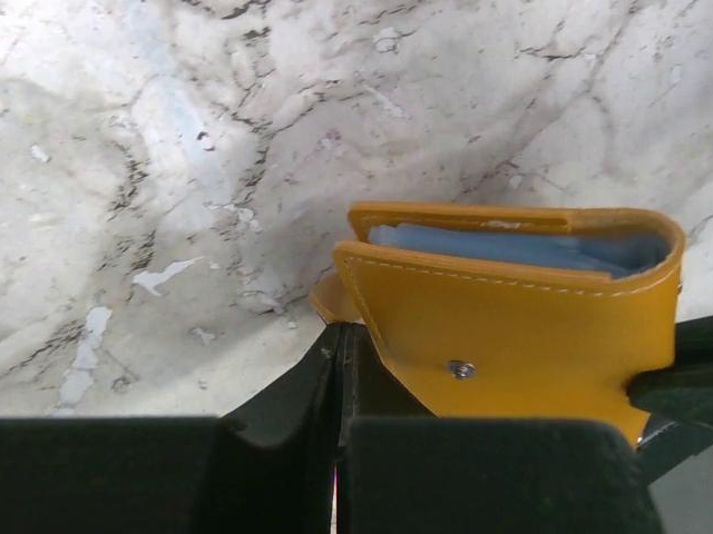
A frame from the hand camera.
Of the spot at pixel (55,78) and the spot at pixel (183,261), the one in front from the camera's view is the spot at pixel (55,78).
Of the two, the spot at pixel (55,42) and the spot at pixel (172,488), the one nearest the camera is the spot at pixel (172,488).
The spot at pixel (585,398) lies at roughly 12.5 centimeters from the camera.
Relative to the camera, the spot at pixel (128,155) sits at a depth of 13.0 centimeters.
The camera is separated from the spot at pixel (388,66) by 14.7 centimeters.
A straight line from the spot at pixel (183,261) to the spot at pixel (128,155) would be 3.4 centimeters long.
